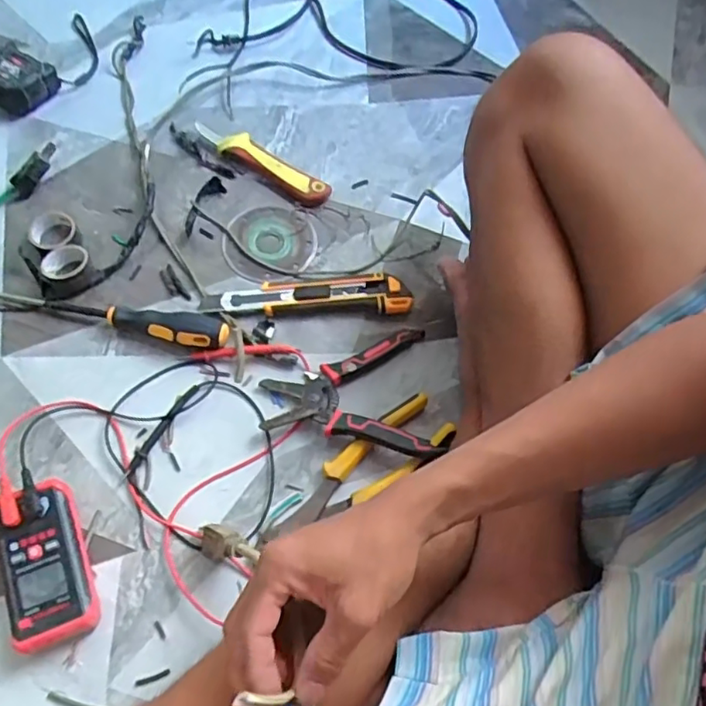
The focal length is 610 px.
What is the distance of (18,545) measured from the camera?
470mm

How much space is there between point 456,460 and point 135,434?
1.012 ft

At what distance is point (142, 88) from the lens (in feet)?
2.299

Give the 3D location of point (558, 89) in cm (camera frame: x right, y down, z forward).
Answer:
(14.3, -18.2, 43.2)

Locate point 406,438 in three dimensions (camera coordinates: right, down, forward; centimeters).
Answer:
(4.5, 7.2, 51.1)

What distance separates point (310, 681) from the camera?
32.7 centimetres

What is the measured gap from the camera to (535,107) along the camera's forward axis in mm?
438

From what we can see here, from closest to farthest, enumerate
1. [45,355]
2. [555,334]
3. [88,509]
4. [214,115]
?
[555,334]
[88,509]
[45,355]
[214,115]

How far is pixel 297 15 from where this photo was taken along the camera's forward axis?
29.94 inches

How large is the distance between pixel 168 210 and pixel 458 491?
0.448 metres

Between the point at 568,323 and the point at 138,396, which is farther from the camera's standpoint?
the point at 138,396

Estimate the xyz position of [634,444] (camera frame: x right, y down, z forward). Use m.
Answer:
(0.166, 0.054, 0.356)

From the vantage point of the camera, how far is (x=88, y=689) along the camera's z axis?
1.478 feet

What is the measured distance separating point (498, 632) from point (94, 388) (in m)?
0.393

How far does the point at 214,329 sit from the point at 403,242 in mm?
224

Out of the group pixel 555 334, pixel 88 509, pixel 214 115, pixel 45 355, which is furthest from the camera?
pixel 214 115

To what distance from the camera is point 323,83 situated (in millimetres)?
714

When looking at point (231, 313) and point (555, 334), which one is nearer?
point (555, 334)

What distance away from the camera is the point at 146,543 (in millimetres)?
499

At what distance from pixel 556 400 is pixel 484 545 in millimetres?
133

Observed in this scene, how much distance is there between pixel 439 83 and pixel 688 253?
1.271 feet

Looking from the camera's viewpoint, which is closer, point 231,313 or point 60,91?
point 231,313

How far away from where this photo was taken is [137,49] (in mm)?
721
